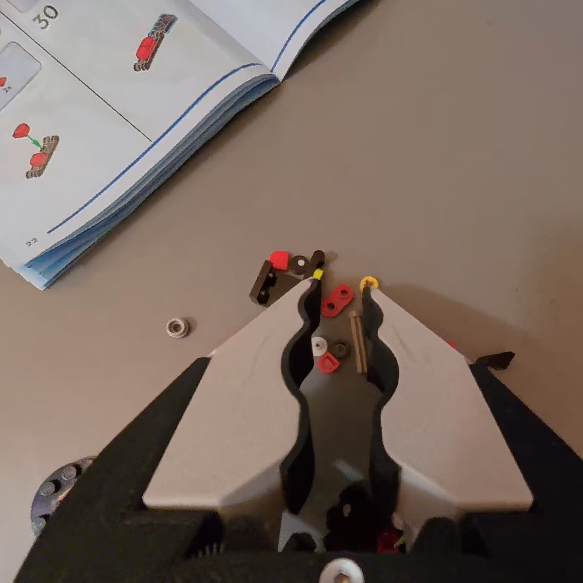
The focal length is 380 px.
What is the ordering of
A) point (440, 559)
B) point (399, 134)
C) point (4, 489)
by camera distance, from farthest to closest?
1. point (399, 134)
2. point (4, 489)
3. point (440, 559)

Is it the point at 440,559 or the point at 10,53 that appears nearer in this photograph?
the point at 440,559

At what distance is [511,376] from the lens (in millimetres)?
146

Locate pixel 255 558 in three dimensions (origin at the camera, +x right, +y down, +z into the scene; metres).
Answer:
(-0.005, 0.037, 0.051)

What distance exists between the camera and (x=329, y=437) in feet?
0.47

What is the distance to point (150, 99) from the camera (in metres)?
0.17

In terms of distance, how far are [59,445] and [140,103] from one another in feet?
0.44

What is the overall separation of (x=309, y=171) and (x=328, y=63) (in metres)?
0.06

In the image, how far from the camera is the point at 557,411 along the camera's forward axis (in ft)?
0.46

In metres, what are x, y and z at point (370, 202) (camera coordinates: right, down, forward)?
(0.037, -0.039, 0.170)

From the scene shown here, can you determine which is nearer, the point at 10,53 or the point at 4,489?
the point at 4,489

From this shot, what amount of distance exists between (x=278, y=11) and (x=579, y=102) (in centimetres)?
15.3

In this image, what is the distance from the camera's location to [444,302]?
156mm

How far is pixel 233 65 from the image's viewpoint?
0.17 metres

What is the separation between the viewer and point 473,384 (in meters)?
0.08

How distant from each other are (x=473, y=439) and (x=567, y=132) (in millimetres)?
185

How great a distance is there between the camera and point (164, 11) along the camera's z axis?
0.588 ft
